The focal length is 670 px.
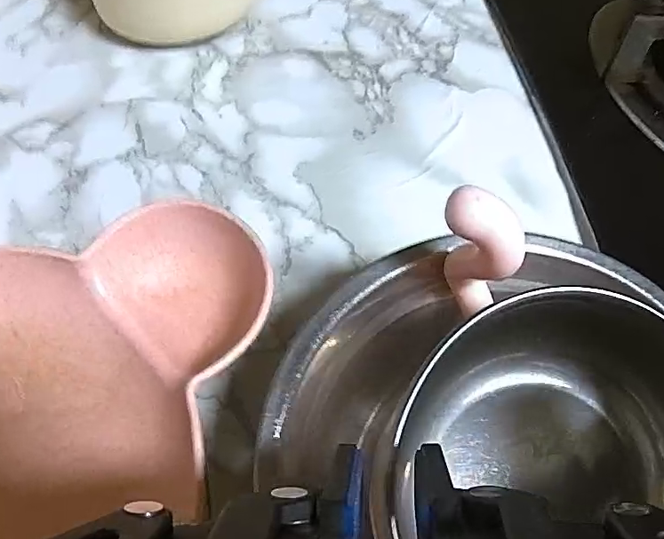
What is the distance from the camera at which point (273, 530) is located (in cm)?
9.1

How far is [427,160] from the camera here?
1.145 ft

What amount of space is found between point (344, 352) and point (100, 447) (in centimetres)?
9.5

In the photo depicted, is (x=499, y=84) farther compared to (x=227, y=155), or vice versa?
(x=499, y=84)

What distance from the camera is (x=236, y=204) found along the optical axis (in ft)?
1.055

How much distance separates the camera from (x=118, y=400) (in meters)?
0.230

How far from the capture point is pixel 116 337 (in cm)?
23.6

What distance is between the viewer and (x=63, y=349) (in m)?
0.239

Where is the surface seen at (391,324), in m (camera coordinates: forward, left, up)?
(0.226, -0.020, -0.019)

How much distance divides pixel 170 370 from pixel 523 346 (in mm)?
119

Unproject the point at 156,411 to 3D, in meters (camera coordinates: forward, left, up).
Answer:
(0.221, 0.061, -0.048)

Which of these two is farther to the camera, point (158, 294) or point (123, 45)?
point (123, 45)

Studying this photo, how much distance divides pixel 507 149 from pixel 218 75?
17.0 centimetres

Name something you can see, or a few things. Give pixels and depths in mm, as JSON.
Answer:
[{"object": "larger steel bowl", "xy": [343, 350], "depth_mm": 223}]

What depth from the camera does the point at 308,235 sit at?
1.036 feet

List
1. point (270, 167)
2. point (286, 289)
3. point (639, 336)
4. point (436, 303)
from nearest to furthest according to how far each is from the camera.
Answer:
point (639, 336) → point (436, 303) → point (286, 289) → point (270, 167)

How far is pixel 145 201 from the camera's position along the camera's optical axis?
12.53 inches

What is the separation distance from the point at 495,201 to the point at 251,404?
0.131 m
